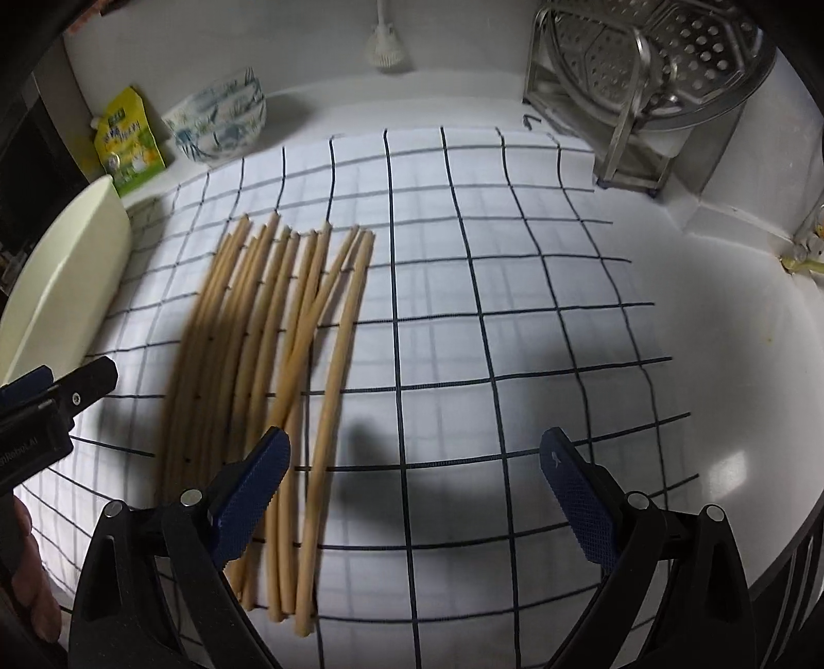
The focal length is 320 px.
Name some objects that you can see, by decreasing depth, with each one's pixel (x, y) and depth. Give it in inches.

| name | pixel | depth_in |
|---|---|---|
| white checkered cloth | [500, 310] | 6.8 |
| wooden chopstick | [179, 437] | 5.7 |
| wooden chopstick | [323, 447] | 5.5 |

